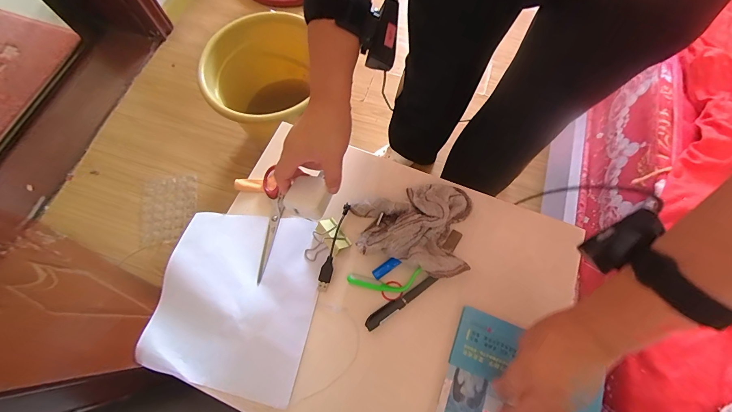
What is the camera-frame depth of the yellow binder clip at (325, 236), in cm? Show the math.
Opposite edges: (338, 221), (305, 258)
Actual size across the line of sight ≈ 6.9 cm
Apparent size = √((338 - 305)² + (258 - 221)²) = 50 px
Focal length ≈ 320 px
Distance = focal length × actual size / apparent size = 320 × 6.9 / 50 = 44.2 cm
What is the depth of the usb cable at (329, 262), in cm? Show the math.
Opposite edges: (344, 204), (321, 290)
Actual size across the line of sight ≈ 12.4 cm
Apparent size = √((344 - 321)² + (290 - 204)²) = 89 px
Distance = focal length × actual size / apparent size = 320 × 12.4 / 89 = 44.6 cm
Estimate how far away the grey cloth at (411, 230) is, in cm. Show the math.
Opposite edges: (349, 211), (471, 211)
Actual size across the line of sight ≈ 16.7 cm
Apparent size = 471 - 349 = 122 px
Distance = focal length × actual size / apparent size = 320 × 16.7 / 122 = 43.8 cm
